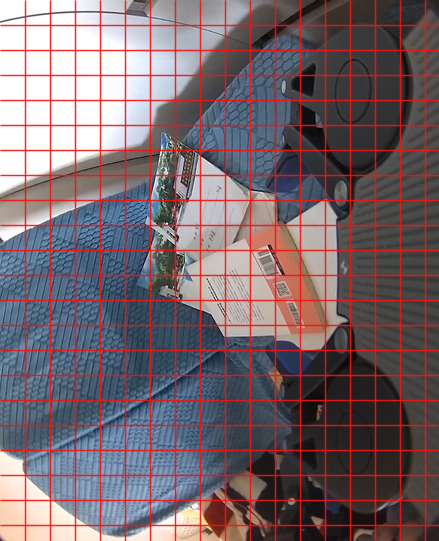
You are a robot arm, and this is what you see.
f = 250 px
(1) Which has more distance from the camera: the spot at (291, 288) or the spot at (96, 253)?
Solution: The spot at (96, 253)
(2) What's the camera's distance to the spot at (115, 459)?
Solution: 13.7 inches
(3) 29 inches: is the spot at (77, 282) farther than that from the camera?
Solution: No
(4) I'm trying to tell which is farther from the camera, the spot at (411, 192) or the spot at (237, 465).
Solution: The spot at (237, 465)
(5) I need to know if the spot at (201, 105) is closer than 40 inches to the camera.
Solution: Yes
